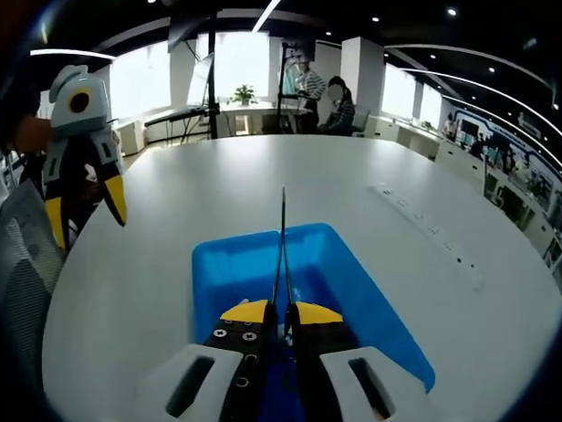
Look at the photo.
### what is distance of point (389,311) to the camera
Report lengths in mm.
100 millimetres.

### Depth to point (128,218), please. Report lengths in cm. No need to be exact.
24 centimetres.

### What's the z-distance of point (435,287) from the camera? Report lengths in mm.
162 millimetres.

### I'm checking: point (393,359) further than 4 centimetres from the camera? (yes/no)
Yes.

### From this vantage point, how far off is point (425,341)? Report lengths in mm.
112 millimetres.

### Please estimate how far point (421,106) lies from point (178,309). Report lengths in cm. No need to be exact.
640 centimetres.

